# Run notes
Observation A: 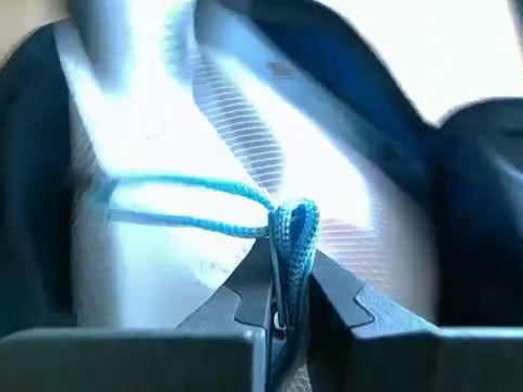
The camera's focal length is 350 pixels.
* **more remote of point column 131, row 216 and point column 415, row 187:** point column 415, row 187
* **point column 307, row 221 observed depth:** 0.08 m
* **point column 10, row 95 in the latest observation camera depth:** 0.16 m
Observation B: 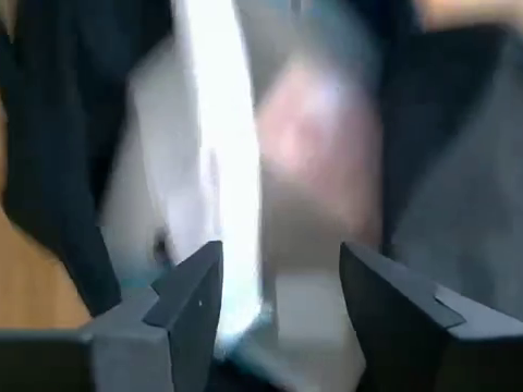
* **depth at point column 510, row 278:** 0.25 m
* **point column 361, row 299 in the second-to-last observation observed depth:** 0.07 m
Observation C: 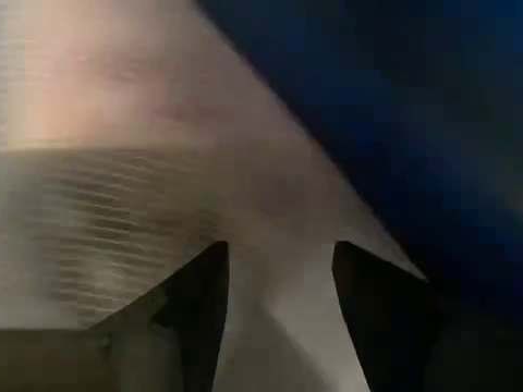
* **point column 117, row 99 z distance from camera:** 0.13 m
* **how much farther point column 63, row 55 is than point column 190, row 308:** 0.06 m
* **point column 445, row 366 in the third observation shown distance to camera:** 0.06 m
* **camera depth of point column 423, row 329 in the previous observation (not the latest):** 0.06 m
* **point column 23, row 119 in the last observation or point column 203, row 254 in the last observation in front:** point column 203, row 254 in the last observation
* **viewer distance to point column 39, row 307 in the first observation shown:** 0.14 m
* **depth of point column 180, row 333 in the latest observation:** 0.06 m
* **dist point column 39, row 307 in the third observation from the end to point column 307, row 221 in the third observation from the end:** 0.12 m
